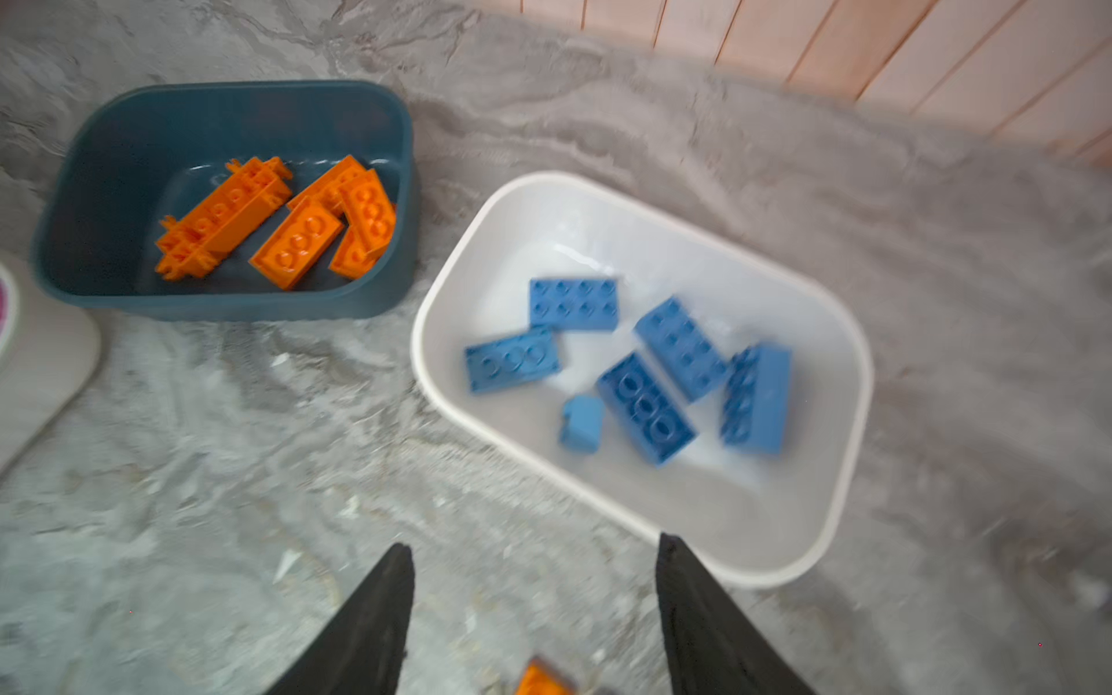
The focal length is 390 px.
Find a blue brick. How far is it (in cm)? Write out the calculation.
Position in the image: (574, 303)
Edges: (529, 304), (618, 305)
Apparent size = √((618 − 529)² + (305 − 304)²) = 89 px
True size ≈ 6.2 cm
Distance = focal length × true size ÷ apparent size = 390 × 6.2 ÷ 89 = 27.2 cm
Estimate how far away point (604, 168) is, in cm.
33.5
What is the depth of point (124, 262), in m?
0.299
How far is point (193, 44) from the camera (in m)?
0.398
